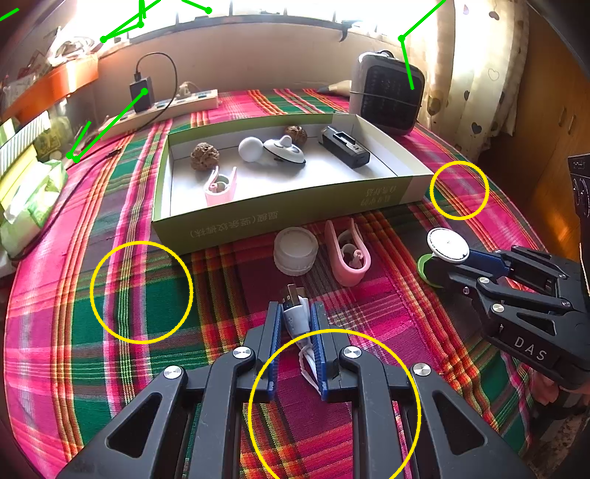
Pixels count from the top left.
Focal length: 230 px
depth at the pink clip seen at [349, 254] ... 14.8 centimeters
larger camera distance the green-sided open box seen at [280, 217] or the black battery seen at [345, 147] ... the black battery
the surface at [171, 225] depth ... 12.2 centimeters
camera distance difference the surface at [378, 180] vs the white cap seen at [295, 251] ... 2.4 centimeters
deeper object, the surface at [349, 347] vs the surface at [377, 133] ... the surface at [377, 133]
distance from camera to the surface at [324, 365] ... 7.3 centimeters
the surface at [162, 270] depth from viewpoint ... 13.8 centimeters
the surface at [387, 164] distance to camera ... 24.1 centimeters
